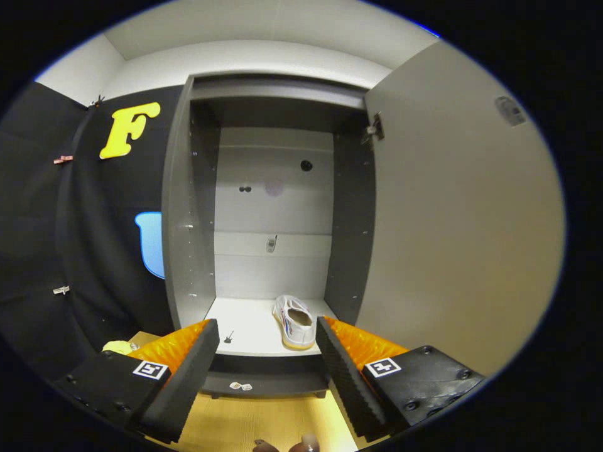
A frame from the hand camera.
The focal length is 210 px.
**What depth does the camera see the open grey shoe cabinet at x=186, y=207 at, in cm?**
Close to 31.2 cm.

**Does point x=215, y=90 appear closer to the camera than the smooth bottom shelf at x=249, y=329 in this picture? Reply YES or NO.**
YES

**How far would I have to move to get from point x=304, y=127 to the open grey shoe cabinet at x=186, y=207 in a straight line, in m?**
About 0.402 m.

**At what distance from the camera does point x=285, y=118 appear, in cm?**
Roughly 43.6 cm.

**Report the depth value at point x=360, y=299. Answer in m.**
Looks like 0.381 m.

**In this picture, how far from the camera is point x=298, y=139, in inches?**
Close to 21.8 in.

